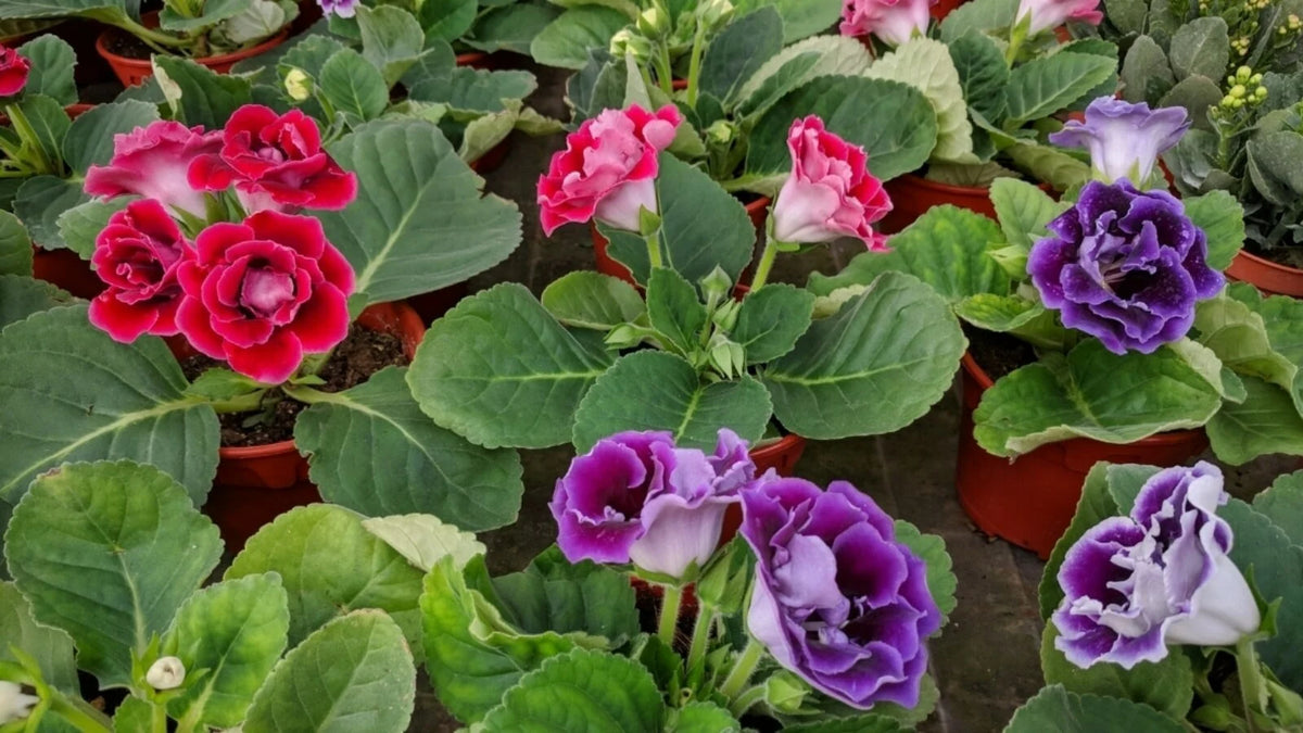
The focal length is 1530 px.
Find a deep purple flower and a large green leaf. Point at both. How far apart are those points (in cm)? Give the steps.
Deep purple flower: at (838, 591), depth: about 54.9 cm
Large green leaf: at (1093, 400), depth: about 80.5 cm
Gap across the image: about 17.7 cm
Depth gap = 80.5 - 54.9 = 25.6 cm
Total distance = sqrt(gap across the image^2 + depth gap^2) = sqrt(17.7^2 + 25.6^2) = 31.1 cm
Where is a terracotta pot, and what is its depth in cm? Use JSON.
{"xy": [1041, 474], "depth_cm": 83.3}
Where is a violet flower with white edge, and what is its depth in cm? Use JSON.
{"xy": [647, 500], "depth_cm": 56.9}
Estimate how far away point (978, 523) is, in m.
0.925
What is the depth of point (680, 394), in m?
0.775
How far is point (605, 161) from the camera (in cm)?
73.9
